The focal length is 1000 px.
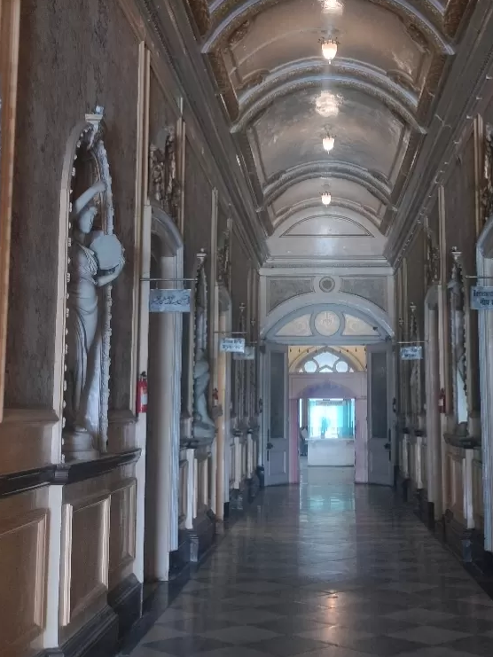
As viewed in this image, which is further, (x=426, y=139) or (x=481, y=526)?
(x=426, y=139)

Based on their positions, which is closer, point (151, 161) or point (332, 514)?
point (151, 161)

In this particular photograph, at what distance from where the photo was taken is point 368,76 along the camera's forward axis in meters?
12.0

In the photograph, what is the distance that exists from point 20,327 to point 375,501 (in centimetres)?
1331

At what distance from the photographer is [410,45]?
34.9ft

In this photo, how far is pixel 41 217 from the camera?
5134 mm

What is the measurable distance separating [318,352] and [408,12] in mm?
17467

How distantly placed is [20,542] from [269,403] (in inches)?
677

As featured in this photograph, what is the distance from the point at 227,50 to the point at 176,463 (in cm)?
437

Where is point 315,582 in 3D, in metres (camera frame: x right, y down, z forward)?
(0.61, 2.21, 8.84)

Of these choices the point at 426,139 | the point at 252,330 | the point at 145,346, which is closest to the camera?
the point at 145,346

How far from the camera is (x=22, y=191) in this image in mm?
4812

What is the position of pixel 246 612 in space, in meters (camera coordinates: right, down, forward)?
(0.01, 2.09, 7.55)

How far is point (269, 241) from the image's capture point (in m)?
21.3

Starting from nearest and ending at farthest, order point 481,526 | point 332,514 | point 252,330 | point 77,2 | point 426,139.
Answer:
point 77,2
point 481,526
point 426,139
point 332,514
point 252,330

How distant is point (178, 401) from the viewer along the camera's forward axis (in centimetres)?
955

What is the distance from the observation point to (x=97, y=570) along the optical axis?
6.21 metres

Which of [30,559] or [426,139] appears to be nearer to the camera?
[30,559]

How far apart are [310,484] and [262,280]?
489 centimetres

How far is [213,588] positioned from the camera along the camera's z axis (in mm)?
8630

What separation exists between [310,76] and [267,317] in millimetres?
9294

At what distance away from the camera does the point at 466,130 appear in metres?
9.85

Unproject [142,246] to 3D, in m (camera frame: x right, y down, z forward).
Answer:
(-0.78, -0.62, 7.53)
